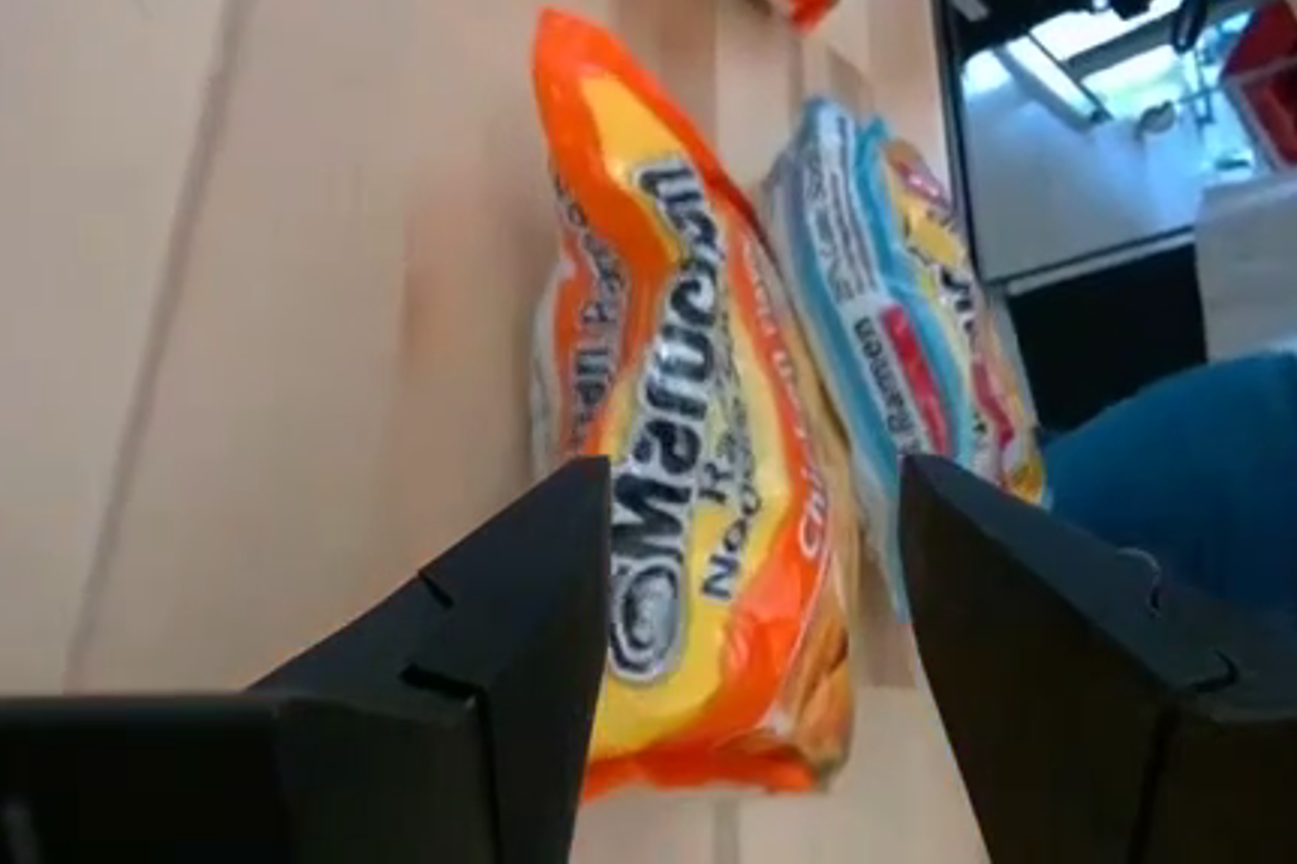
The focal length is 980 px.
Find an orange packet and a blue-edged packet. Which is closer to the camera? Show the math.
Orange packet: at (687, 531), depth ≈ 16.2 cm
Blue-edged packet: at (916, 353), depth ≈ 23.4 cm
Comparison: 16.2 < 23.4
Answer: orange packet
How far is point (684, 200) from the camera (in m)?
0.185
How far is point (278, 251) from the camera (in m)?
0.171
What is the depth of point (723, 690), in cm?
16.1
